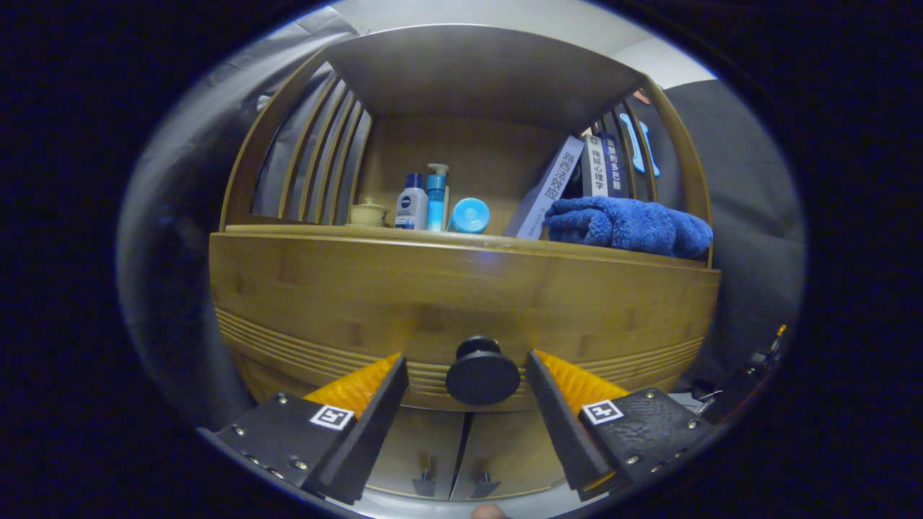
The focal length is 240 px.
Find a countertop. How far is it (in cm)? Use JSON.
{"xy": [303, 230], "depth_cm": 13.4}
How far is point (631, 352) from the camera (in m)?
0.141
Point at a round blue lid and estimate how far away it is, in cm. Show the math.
Position in the image: (469, 216)
Edges: (451, 213), (489, 217)
Span in pixels = √((489 - 451)² + (217 - 213)²) = 38 px
Physical span ≈ 3.0 cm
Distance from the camera = focal length · physical span / span in pixels = 240 · 3.0 / 38 = 18.9 cm
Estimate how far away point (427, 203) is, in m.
0.403
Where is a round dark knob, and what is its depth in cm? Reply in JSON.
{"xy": [482, 371], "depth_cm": 10.4}
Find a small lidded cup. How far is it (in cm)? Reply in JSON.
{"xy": [368, 212], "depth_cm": 38.5}
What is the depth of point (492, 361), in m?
0.103
